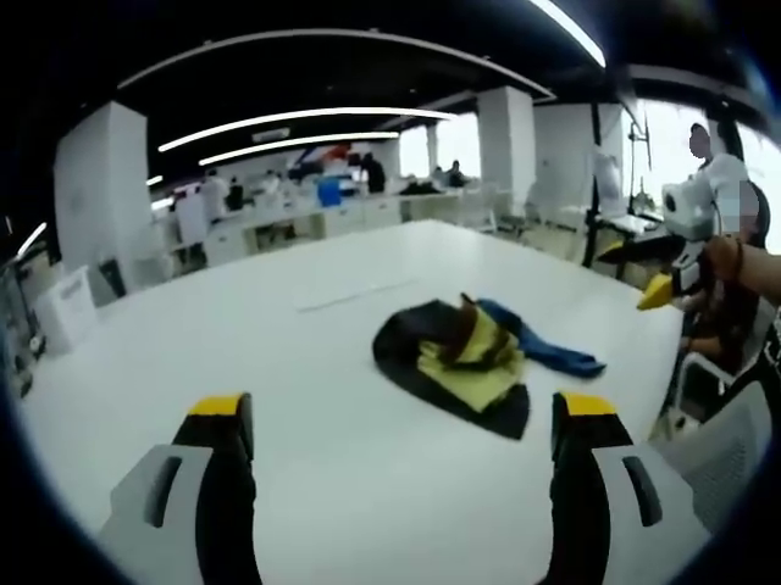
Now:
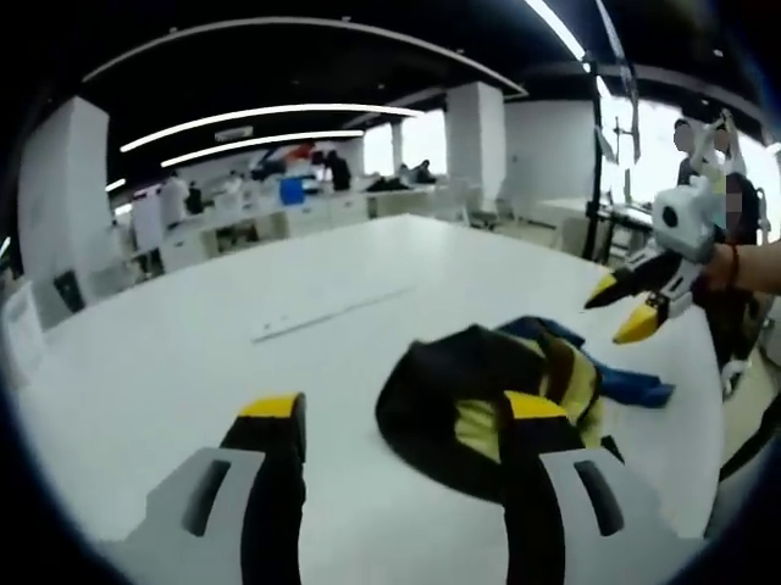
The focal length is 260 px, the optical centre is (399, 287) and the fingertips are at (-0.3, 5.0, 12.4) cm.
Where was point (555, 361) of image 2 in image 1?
[465, 316]
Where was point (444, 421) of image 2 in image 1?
[412, 356]
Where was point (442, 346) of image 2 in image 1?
[415, 311]
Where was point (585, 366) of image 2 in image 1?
[486, 322]
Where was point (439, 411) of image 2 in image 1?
[410, 350]
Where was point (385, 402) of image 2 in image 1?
[379, 342]
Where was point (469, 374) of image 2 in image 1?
[429, 329]
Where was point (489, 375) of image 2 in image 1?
[437, 328]
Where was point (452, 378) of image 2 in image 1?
[417, 329]
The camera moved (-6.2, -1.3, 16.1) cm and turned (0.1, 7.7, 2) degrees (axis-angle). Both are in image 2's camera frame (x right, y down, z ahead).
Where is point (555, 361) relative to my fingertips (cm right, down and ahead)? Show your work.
Same point in image 1: (465, 316)
Lens distortion: too large to triangulate
Estimated depth ≈ 14.1 cm
Right of the camera ≈ 10.1 cm
Down from the camera ≈ 4.8 cm
From the fingertips = (right, down, depth) − fingertips = (10.1, 4.8, 14.1) − (-0.3, 5.0, 12.4) = (10.4, -0.2, 1.7) cm
Between the fingers? no
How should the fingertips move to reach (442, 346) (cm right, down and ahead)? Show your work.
Same point in image 1: (415, 311)
Lens distortion: small
Without the rotation = (415, 311) rotated by (-0.1, -7.7, -2) degrees = (381, 312)
Disparity in x = 381 − 442 = -61 px
Pixels from centre = 381 − 399 = -18 px
Depth = (focal length × move right − pixels from centre × move ahead) ÷ disparity = (260 × (-6.2) − (-18) × 16.1) ÷ (-61) = (-1612 − (-289.8)) ÷ (-61) = -1322.2 ÷ (-61) = 21.7 cm
Right of the camera ≈ 3.7 cm
Down from the camera ≈ 5.1 cm
From the fingertips = (right, down, depth) − fingertips = (3.7, 5.1, 21.7) − (-0.3, 5.0, 12.4) = (4.0, 0.1, 9.3) cm
Between the fingers? no
